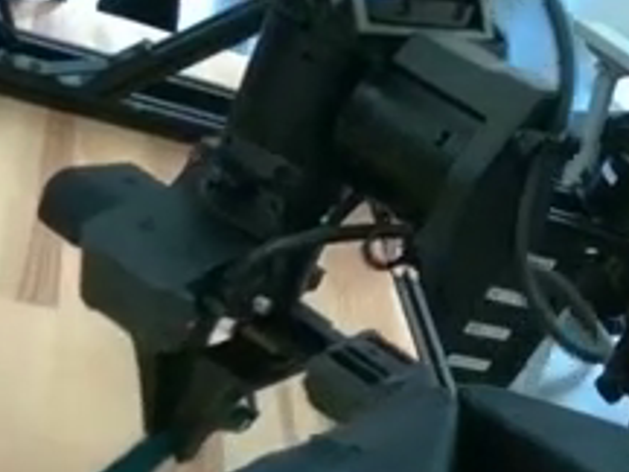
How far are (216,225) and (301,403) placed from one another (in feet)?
0.68

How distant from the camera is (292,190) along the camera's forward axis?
14.33 inches

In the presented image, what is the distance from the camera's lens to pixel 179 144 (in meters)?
0.72

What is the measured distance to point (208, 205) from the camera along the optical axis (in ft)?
1.22

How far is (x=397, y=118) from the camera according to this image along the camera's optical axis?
34.4 cm

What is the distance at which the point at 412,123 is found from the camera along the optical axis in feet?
1.12

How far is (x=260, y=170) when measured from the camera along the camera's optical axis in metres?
0.36

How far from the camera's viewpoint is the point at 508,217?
1.120ft

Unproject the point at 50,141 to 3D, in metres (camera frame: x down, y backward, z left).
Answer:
(-0.064, -0.660, 0.179)

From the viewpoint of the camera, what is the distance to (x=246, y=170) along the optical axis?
1.206 feet

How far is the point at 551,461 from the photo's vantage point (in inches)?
3.01

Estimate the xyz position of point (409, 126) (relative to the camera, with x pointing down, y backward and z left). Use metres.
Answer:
(-0.039, -0.342, -0.035)

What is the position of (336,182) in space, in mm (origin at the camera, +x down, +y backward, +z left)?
(-21, -369, -9)

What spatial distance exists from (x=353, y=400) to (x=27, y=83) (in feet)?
1.40
